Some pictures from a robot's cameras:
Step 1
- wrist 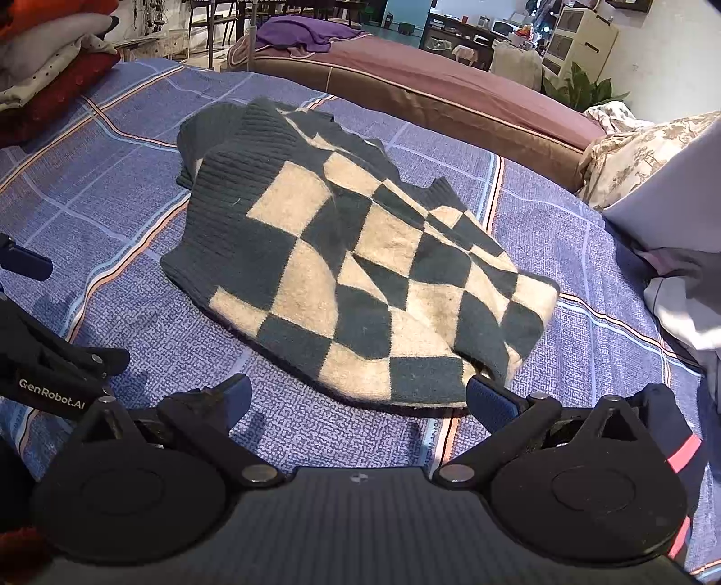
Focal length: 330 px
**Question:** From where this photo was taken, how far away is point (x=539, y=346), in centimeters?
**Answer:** Around 28.6 cm

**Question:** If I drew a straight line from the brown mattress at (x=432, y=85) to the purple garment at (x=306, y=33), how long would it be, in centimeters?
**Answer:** Around 42.7 cm

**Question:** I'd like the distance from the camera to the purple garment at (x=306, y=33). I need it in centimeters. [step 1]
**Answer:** Around 79.8 cm

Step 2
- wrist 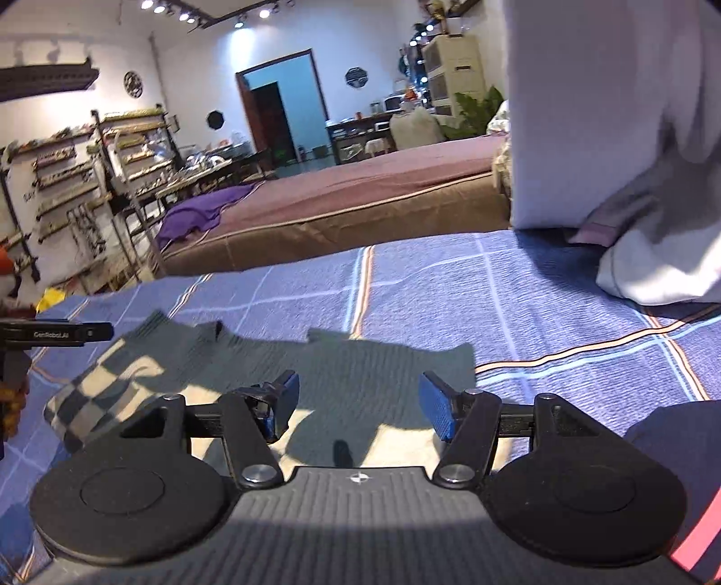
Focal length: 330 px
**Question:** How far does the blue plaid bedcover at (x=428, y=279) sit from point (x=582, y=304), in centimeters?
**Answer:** Around 17.8 cm

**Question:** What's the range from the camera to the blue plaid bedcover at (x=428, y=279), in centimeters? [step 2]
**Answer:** Around 38.2 cm

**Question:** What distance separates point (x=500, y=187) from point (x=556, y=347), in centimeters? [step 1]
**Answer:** Around 24.7 cm

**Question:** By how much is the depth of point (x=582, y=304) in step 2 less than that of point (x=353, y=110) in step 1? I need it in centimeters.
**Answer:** 21.2 cm

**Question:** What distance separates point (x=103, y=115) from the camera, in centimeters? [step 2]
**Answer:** Around 275.7 cm

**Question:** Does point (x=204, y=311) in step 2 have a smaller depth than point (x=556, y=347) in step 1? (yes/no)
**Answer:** No

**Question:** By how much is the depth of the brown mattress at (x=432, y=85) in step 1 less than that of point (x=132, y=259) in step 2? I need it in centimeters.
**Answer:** 229.4 cm

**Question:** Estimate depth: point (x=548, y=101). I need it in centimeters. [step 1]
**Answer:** Around 105.7 cm

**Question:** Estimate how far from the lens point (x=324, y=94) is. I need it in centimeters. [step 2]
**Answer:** Around 426.7 cm

